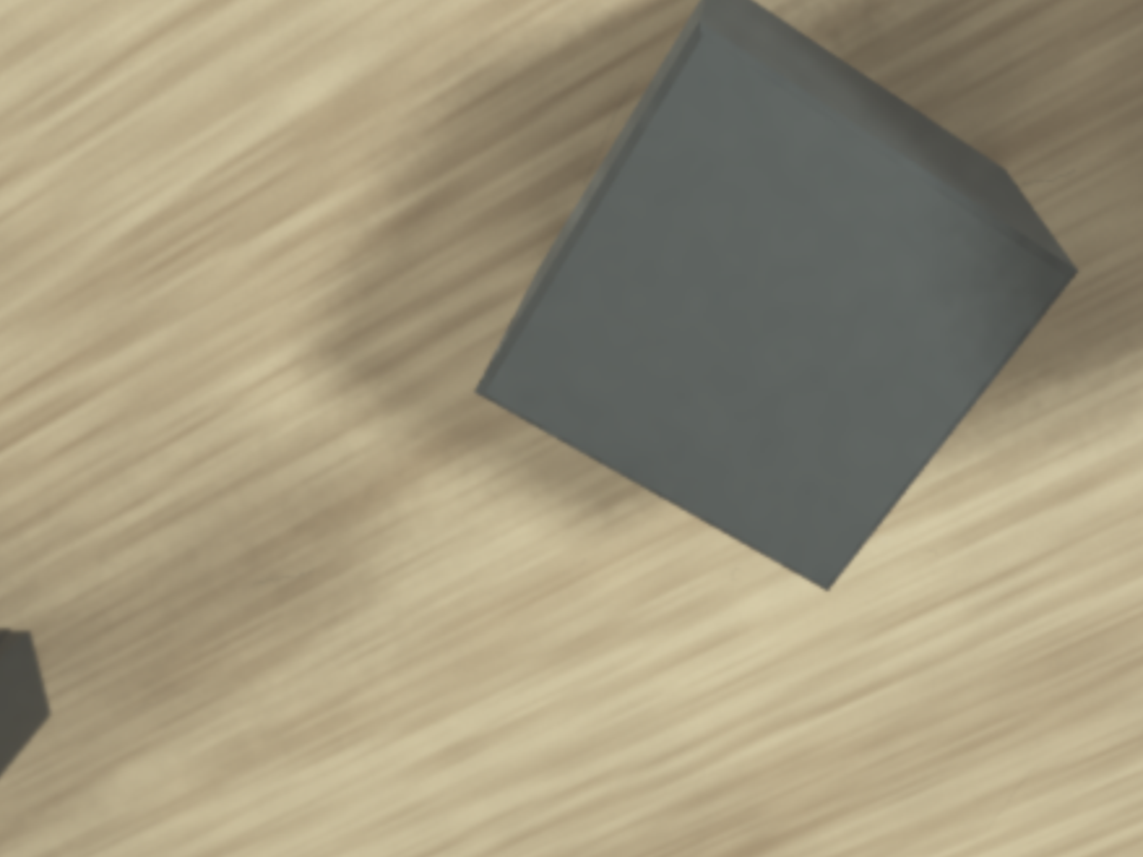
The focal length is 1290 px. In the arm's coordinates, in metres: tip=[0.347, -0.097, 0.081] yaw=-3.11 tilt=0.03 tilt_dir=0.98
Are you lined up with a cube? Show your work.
Cube: pixel (777, 293)
Spot straight below the gripper: (672, 341)
Gap right in the picture ≈ 0.013 m
Gap up in the picture ≈ 0.007 m
Picture right, in the arm's axes = (cos(yaw), sin(yaw)) = (cos(-3.11), sin(-3.11)) = (-1.000, -0.032)
Picture up, in the arm's axes = (-sin(yaw), cos(yaw)) = (0.032, -1.000)
Move = gap right × picture right + gap up × picture up = 0.013 × (-1.000, -0.032) + 0.007 × (0.032, -1.000) = (-0.013, -0.007) m
Goal = tip + move = (0.347, -0.097) + (-0.013, -0.007) = (0.334, -0.104) m
Length of the move = √((-0.013)² + (-0.007)²) = 0.015 m
Lined up (within 0.02 m)? 0.015 < 0.02, so yes
